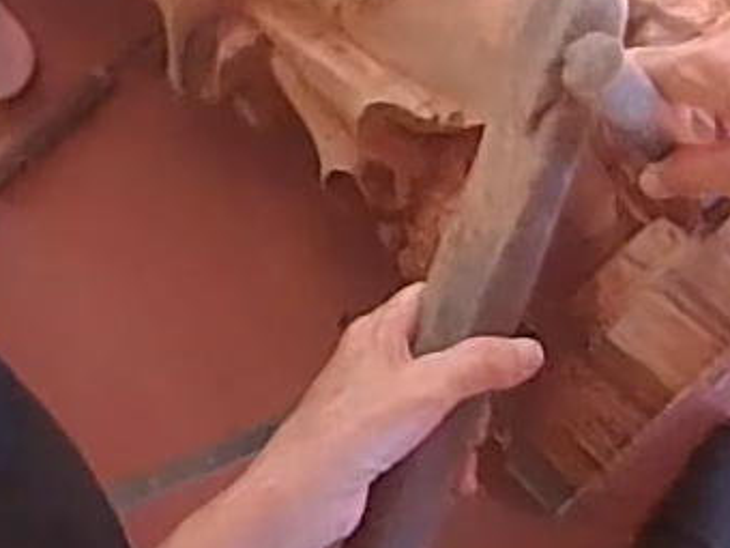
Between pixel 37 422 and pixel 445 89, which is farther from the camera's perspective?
pixel 445 89

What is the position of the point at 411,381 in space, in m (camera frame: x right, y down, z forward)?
(0.019, 0.043, 0.488)

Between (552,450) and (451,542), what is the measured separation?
0.537ft

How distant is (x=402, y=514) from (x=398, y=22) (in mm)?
256

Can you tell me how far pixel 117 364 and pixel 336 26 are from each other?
339 mm

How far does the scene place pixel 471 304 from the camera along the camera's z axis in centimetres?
52.6

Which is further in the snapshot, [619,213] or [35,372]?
[35,372]

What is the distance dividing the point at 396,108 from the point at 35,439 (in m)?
0.234

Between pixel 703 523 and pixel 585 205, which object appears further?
pixel 703 523

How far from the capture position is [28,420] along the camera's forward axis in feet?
1.638

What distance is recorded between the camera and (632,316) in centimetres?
54.1

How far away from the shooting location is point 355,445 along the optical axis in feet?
1.566

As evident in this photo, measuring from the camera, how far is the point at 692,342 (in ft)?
1.747

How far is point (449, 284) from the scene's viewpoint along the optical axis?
53.4 cm

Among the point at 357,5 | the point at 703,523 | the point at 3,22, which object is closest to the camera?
the point at 357,5

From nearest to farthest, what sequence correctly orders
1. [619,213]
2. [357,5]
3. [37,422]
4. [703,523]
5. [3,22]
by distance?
[37,422] → [619,213] → [357,5] → [703,523] → [3,22]

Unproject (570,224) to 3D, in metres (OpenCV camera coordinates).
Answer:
(0.098, -0.024, 0.571)

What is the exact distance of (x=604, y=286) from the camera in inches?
21.82

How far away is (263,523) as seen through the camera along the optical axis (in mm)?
463

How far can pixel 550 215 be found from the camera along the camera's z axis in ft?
1.753

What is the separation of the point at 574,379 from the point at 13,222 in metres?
0.428

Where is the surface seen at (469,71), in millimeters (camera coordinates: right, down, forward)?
(52, -101, 600)
